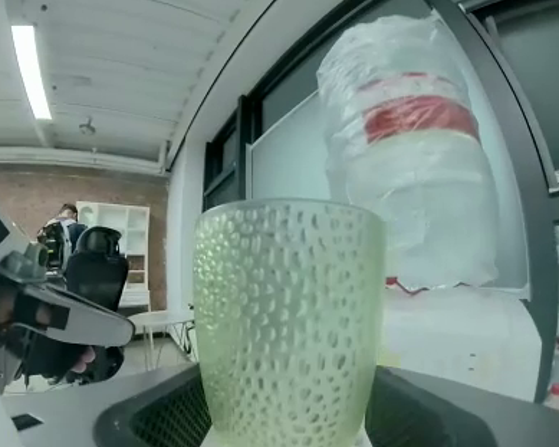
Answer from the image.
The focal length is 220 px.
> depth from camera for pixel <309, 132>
1.3m
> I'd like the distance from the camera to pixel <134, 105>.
2.2m
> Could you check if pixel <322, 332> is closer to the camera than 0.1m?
yes
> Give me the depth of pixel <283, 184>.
1.5m
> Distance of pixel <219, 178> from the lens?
2.2m
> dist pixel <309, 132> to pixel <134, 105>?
2.3m
